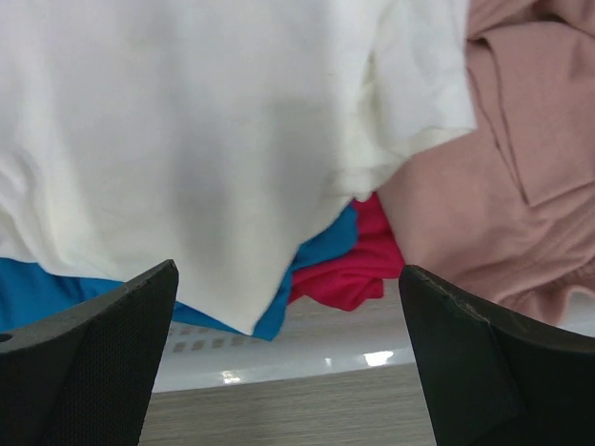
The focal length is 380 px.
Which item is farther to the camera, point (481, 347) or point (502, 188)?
point (502, 188)

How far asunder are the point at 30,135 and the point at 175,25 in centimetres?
7.6

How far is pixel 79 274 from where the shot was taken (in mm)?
185

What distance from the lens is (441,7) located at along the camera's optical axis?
0.139m

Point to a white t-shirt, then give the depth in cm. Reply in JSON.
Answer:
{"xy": [184, 135], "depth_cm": 15.4}

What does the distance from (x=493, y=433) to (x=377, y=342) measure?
0.095m

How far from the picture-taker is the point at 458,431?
10.0cm

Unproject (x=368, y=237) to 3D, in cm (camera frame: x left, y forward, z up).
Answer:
(-3.8, 19.9, -0.8)

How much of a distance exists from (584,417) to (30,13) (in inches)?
7.87

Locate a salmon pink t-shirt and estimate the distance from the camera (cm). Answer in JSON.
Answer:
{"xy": [528, 182], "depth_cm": 17.2}

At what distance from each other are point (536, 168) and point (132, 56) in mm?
181

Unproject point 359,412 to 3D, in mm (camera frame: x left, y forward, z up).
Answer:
(-49, 293, -149)

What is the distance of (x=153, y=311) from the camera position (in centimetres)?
12.4

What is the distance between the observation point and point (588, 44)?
5.96 inches

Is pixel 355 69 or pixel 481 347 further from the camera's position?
pixel 355 69

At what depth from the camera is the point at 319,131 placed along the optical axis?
14.9 centimetres

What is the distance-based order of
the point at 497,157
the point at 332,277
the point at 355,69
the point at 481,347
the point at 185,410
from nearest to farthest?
the point at 481,347 < the point at 355,69 < the point at 497,157 < the point at 332,277 < the point at 185,410

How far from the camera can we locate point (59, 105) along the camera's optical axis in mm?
151

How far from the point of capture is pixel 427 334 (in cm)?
12.1
